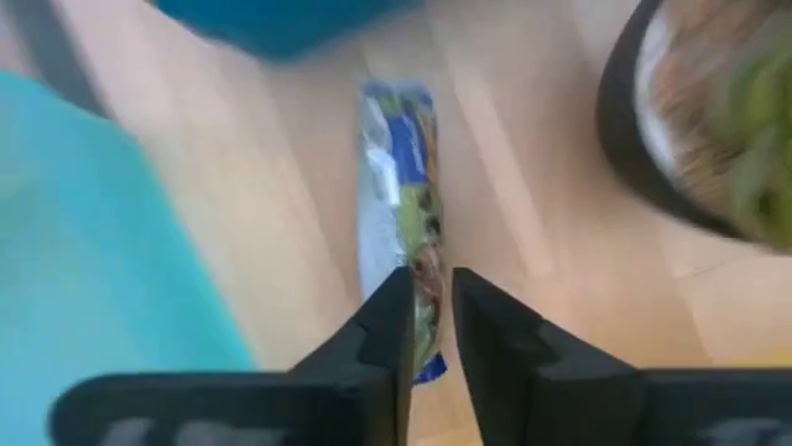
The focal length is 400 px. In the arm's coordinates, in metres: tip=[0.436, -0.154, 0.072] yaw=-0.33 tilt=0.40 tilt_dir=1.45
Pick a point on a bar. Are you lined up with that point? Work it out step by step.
Bar: pixel (399, 223)
Spot straight below the gripper: (435, 275)
Gap right in the picture ≈ -0.014 m
Gap up in the picture ≈ 0.019 m
Picture right, in the arm's axes = (cos(yaw), sin(yaw)) = (cos(-0.33), sin(-0.33)) = (0.946, -0.324)
Picture up, in the arm's axes = (-sin(yaw), cos(yaw)) = (0.324, 0.946)
Move = gap right · picture right + gap up · picture up = -0.014 · (0.946, -0.324) + 0.019 · (0.324, 0.946) = (-0.007, 0.023) m
Goal = tip + move = (0.436, -0.154) + (-0.007, 0.023) = (0.429, -0.131) m
Length of the move = √((-0.007)² + 0.023²) = 0.024 m
Lined up (within 0.02 m)? 0.024 ≥ 0.02, so no
